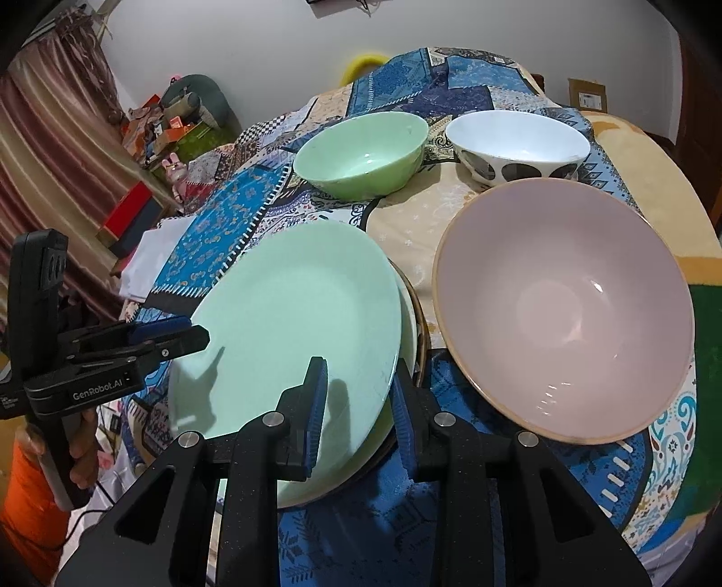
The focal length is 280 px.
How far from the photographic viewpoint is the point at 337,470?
3.69 inches

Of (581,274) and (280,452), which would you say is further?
(581,274)

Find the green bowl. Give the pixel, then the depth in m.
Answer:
(361, 154), 0.306 m

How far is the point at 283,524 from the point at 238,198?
0.44 meters

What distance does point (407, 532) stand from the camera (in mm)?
96

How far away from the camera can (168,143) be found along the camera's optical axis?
1123 mm

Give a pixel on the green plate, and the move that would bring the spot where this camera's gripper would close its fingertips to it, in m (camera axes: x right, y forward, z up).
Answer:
(293,325), offset (-0.035, 0.031, 0.022)

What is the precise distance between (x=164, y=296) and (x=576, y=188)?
46.8 centimetres

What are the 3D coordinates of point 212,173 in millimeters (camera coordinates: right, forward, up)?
(-542, 906, 493)

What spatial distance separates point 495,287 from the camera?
0.521ft

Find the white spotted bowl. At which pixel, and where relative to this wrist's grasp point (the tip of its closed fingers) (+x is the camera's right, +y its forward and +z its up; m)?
(519, 145), offset (0.181, 0.101, 0.206)

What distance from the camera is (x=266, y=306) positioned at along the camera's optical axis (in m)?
0.18

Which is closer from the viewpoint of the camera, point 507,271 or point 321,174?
point 507,271

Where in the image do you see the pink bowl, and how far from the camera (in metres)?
[564,307], 0.140 metres

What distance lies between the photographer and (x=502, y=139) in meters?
0.24

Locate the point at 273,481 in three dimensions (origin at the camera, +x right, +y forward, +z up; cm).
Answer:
(-2.0, 5.9, -4.6)

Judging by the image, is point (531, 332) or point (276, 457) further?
point (531, 332)

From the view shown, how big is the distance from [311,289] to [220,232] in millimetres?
273

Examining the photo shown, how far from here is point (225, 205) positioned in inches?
15.96

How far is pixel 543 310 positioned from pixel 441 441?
4.89 inches

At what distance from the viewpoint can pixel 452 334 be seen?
11.6 centimetres
